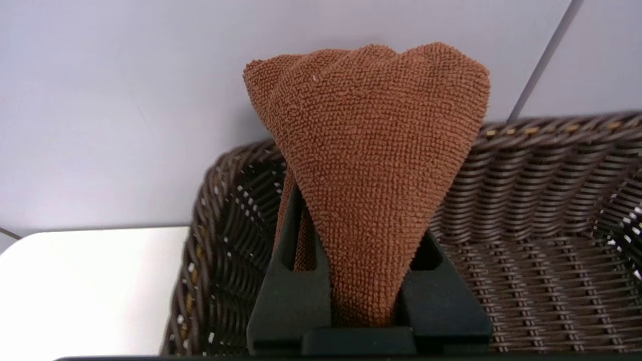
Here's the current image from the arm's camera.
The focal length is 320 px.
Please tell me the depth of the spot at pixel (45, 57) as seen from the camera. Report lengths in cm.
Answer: 14.8cm
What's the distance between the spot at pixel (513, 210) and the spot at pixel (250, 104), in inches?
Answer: 7.2in
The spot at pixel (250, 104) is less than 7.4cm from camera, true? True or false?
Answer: False
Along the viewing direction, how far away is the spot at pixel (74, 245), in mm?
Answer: 279mm
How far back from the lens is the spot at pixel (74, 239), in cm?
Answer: 28.3cm
